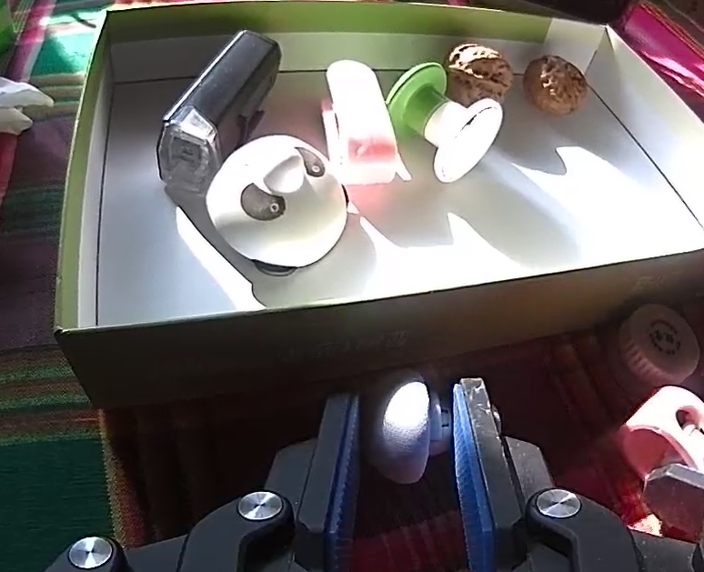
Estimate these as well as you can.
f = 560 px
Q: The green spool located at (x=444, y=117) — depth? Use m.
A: Approximately 0.183m.
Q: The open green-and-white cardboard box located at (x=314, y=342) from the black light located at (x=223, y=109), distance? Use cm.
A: approx 8.5cm
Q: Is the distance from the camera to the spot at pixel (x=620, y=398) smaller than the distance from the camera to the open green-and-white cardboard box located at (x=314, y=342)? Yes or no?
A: No.
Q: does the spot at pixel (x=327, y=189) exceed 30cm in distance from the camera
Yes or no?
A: No.
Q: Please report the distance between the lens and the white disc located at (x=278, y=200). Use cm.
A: It's about 15.7cm away.
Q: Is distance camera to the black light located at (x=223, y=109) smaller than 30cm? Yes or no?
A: Yes.
